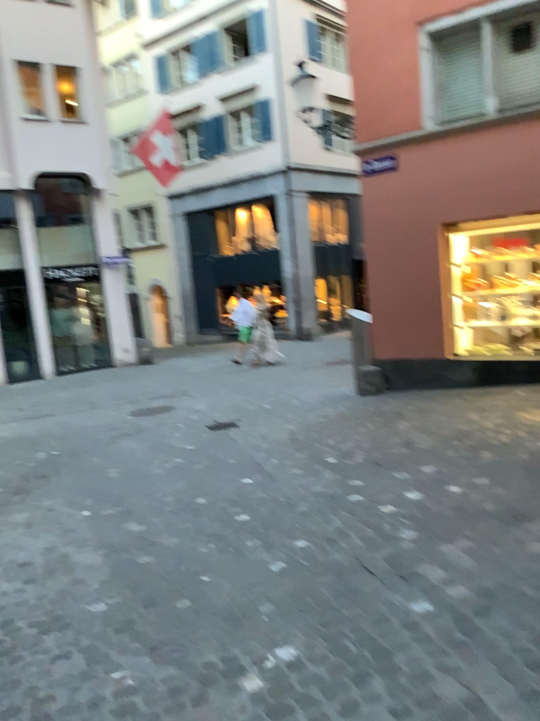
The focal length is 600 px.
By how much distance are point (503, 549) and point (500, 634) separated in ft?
2.92

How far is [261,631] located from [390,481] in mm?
2275

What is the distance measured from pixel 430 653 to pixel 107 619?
1537 millimetres

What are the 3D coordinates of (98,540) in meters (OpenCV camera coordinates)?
(-1.14, 1.26, 4.01)

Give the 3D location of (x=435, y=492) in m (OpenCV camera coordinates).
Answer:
(1.21, 1.02, 4.34)

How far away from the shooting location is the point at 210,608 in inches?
116

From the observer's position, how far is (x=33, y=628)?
290 centimetres

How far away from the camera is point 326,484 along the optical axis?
4.81 m

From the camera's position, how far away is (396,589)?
2.97 metres

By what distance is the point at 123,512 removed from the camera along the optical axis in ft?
14.9

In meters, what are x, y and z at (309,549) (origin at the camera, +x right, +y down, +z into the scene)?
(0.24, 1.18, 3.58)

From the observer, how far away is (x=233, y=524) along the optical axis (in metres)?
4.12

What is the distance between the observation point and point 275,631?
2.67 meters

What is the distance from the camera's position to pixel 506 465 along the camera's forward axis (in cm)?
478

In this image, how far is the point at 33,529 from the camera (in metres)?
4.36
